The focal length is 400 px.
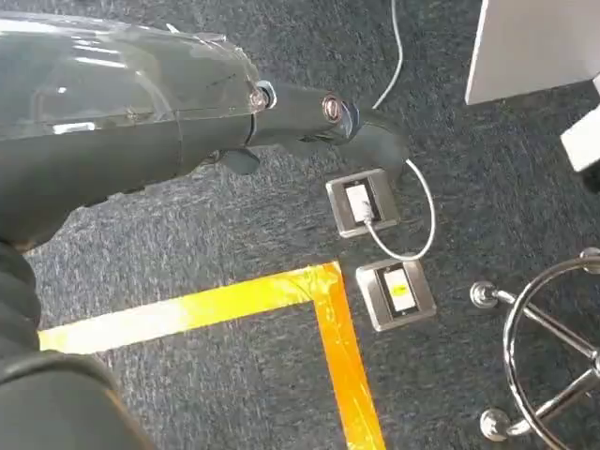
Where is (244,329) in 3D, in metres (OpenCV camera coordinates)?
(-0.099, 0.185, 0.711)

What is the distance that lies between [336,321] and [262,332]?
0.130 metres

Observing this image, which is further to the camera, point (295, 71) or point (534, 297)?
point (295, 71)

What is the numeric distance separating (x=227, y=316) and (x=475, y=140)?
57.3 centimetres

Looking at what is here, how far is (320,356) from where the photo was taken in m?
0.690

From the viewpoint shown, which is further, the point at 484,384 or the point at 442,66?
the point at 442,66

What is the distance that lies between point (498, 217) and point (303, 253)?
362mm

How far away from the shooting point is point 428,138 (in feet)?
2.549

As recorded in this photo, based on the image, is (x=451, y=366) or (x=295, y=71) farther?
(x=295, y=71)

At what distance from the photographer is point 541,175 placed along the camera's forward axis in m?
0.741

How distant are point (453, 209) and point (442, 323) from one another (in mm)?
209

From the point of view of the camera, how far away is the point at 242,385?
2.254 feet

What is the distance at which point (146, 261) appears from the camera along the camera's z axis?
75.5 centimetres

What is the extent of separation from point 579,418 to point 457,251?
0.327 m

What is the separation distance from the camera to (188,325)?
718 mm

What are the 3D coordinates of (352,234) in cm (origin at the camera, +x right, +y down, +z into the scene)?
(9.6, 1.8, 74.0)

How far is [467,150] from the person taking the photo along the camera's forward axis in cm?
76.5

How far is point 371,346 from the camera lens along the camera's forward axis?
68.8cm

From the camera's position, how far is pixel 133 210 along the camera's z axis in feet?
2.567

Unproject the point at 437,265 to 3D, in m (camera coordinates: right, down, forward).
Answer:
(0.245, 0.073, 0.715)

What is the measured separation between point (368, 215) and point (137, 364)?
1.618 ft
